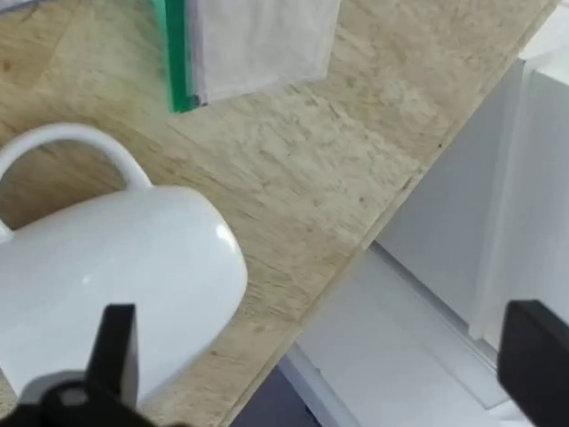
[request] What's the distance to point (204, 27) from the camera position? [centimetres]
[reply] Close to 28.4 centimetres.
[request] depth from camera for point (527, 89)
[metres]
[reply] The depth is 0.533 metres.
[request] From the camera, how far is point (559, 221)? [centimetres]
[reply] 56.2 centimetres.
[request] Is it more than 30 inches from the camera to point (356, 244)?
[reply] No.
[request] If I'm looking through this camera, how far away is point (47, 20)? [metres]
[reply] About 0.264 metres.
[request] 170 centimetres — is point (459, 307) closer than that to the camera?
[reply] Yes.
